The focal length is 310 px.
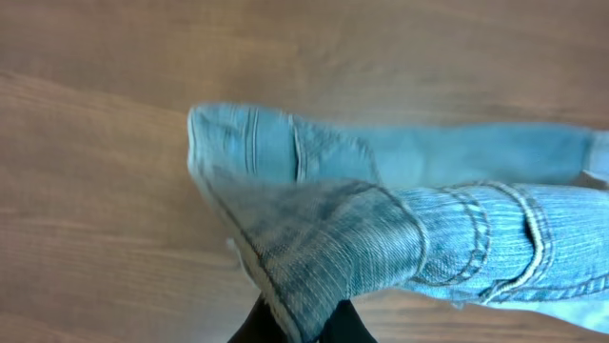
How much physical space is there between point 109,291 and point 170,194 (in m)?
0.135

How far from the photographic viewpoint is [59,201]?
1.238 ft

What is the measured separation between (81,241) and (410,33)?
497 mm

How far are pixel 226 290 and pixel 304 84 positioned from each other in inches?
10.82

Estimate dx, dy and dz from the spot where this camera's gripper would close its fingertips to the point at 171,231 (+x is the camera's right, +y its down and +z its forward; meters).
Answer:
(-0.163, 0.038, 0.283)

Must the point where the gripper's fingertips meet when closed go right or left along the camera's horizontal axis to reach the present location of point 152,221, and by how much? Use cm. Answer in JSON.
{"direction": "left", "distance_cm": 18.7}

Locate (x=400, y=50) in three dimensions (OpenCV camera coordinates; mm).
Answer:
(126, -163, 410)

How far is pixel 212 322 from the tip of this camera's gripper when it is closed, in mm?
330

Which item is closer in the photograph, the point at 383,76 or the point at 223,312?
the point at 223,312

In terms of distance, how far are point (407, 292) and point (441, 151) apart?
0.181 metres

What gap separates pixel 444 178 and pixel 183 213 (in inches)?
12.85

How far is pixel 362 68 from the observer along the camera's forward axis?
40.6cm

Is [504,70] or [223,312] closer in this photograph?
[223,312]

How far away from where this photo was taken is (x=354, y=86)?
40.3 centimetres

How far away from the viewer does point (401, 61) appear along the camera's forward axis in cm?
40.9

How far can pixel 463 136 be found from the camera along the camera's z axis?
398 millimetres

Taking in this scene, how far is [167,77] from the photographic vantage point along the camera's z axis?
1.301ft

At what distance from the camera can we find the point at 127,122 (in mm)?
389

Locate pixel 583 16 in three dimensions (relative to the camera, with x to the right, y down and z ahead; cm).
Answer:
(38.3, -21.4, 42.3)

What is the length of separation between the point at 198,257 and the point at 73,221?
160mm

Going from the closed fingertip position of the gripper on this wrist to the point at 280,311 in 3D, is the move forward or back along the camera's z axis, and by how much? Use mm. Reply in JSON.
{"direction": "back", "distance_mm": 30}

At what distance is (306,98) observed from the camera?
39.9 centimetres

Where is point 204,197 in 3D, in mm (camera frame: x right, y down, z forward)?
(-125, 31, 380)

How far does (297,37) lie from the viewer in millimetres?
407

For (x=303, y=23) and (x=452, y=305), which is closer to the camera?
(x=452, y=305)
